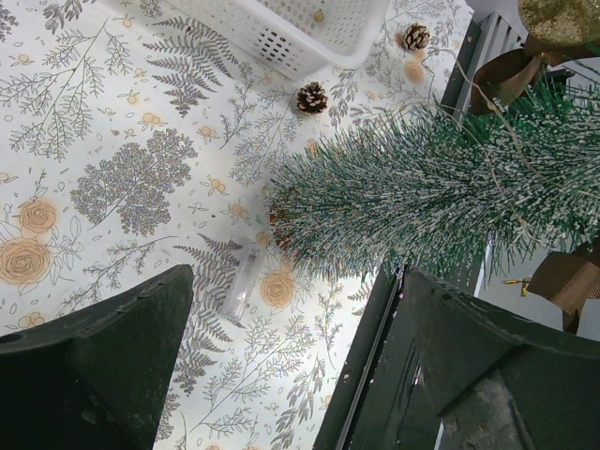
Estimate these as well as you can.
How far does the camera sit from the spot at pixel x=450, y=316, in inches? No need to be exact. The range from the camera to the spot at pixel x=450, y=316 is 4 inches.
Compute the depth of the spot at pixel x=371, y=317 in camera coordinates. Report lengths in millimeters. The spot at pixel x=371, y=317 lies at roughly 457 millimeters from the camera.
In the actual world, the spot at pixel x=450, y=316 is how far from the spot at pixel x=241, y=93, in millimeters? From the spot at pixel x=450, y=316 to the spot at pixel x=241, y=93 it is 393 millimeters.
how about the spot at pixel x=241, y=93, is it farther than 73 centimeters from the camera No.
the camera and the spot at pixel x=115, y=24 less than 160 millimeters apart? No.
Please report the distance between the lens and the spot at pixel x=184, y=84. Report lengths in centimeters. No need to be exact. The range from the camera to the spot at pixel x=184, y=84 is 40 centimeters.
